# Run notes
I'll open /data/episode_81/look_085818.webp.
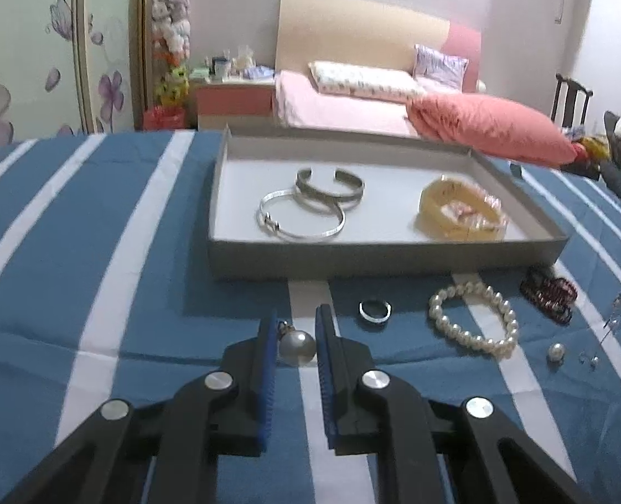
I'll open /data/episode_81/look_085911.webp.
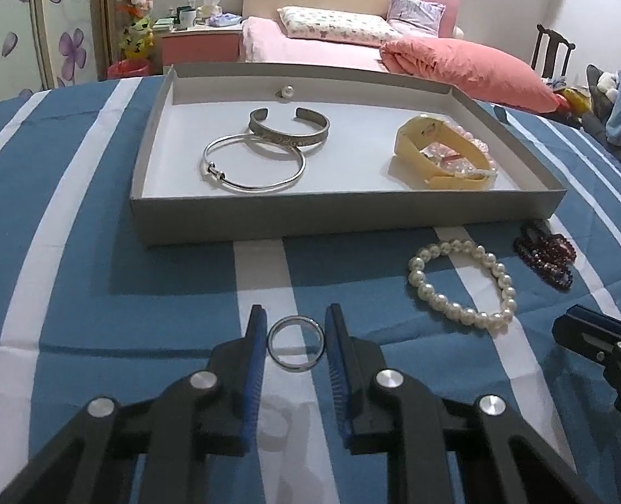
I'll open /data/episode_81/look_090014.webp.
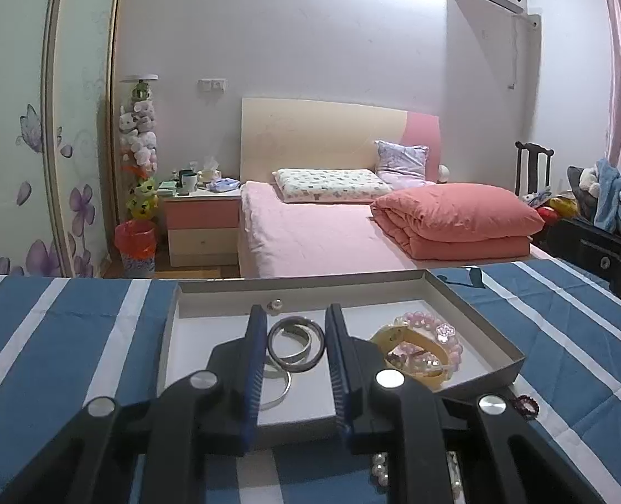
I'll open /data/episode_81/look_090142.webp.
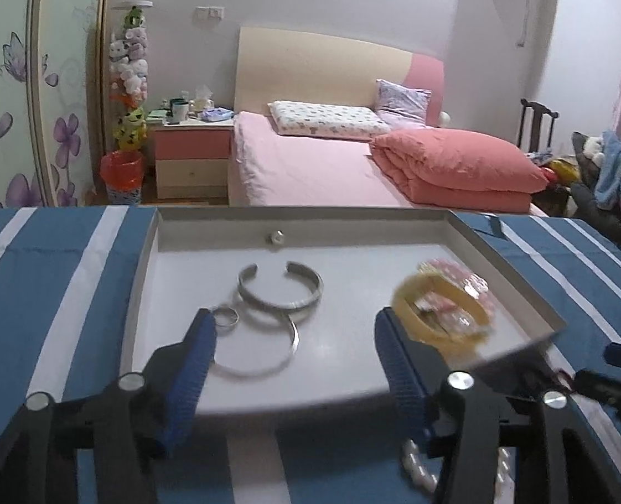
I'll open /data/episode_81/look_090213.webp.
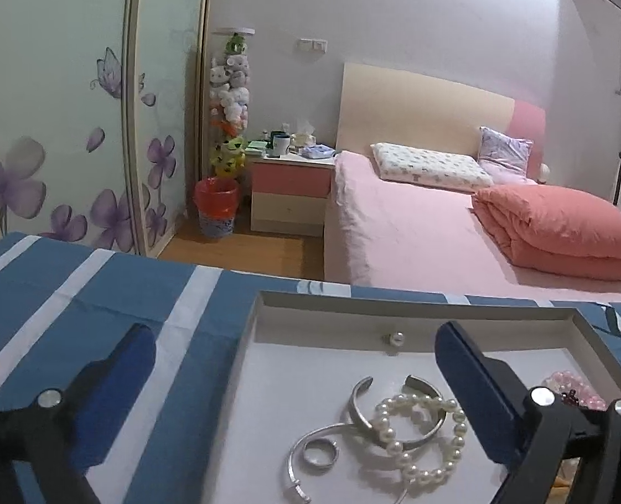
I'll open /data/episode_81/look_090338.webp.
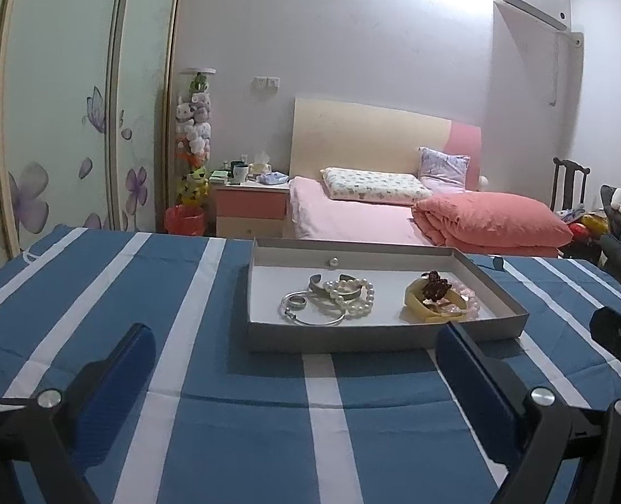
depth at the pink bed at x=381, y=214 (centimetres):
176
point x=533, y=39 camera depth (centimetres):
206
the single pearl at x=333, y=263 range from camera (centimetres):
48
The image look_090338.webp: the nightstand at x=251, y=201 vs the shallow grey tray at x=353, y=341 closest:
shallow grey tray
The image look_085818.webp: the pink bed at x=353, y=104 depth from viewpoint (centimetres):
158
